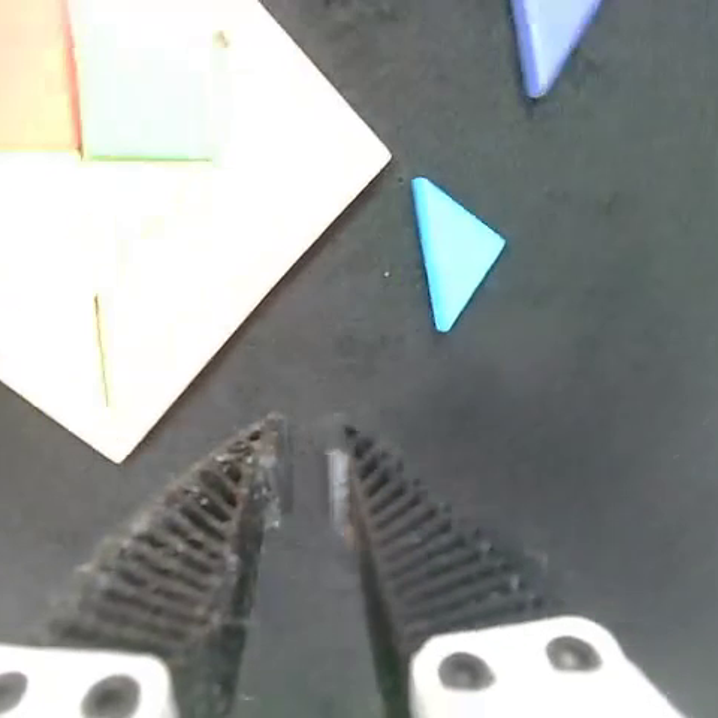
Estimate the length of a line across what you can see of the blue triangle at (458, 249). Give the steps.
Actual size ~ 2.8 cm
Endpoints: (424, 256), (504, 242)
Apparent size = sqrt((504 - 424)**2 + (256 - 242)**2) = 81 px
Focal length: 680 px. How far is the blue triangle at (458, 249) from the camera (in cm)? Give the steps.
Distance from the camera = focal length * actual size / apparent size = 680 * 2.8 / 81 = 23.5 cm
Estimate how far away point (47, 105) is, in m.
0.179
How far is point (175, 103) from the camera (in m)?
0.190
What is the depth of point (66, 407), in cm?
19.5
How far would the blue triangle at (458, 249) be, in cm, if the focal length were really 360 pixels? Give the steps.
Distance from the camera = focal length * actual size / apparent size = 360 * 2.8 / 81 = 12.4 cm
